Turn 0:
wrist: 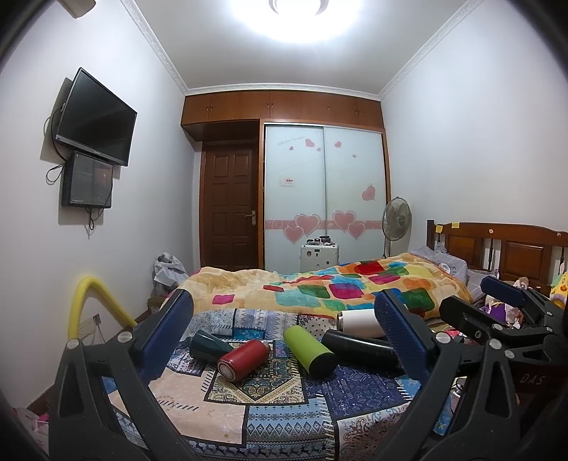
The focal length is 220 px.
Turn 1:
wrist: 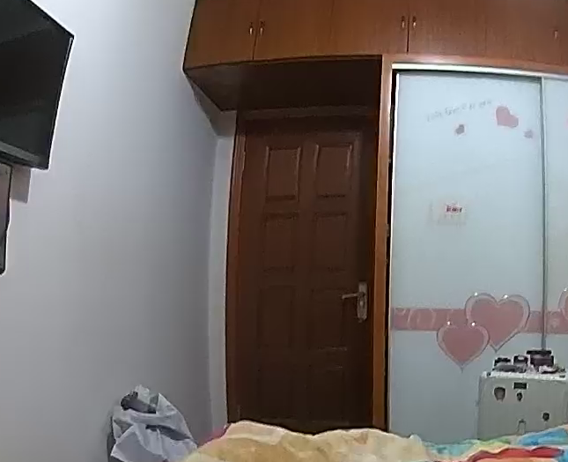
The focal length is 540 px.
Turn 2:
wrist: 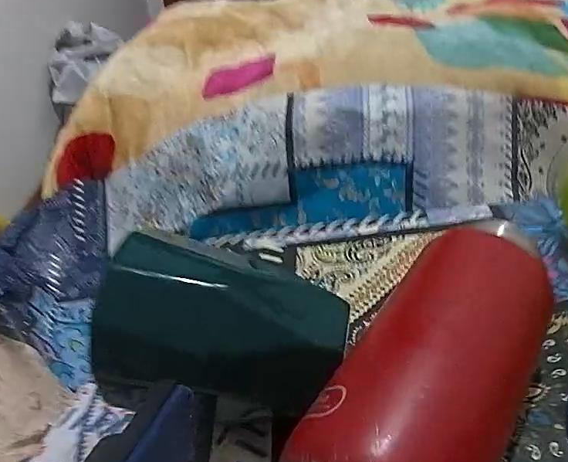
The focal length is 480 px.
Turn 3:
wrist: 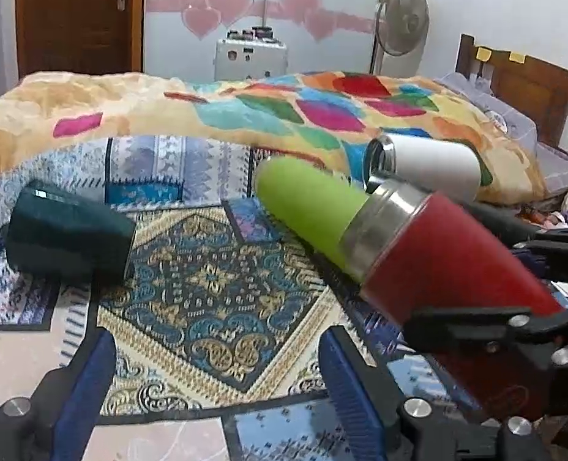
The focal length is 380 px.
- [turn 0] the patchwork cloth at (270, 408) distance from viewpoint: 0.276 metres.
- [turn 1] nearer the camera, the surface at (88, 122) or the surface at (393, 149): The surface at (88, 122).
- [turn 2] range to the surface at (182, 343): 0.148 metres.
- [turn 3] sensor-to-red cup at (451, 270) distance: 0.137 metres.
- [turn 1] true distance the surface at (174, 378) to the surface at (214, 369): 0.538 metres.
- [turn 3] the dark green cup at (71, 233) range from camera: 0.220 metres.
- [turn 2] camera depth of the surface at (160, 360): 0.148 metres.
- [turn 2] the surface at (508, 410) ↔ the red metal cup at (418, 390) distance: 0.034 metres.
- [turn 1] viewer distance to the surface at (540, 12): 2.334 metres.
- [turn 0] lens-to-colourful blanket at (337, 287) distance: 1.022 metres.
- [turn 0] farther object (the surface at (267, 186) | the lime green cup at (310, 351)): The surface at (267, 186).
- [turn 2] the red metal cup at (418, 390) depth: 0.117 metres.
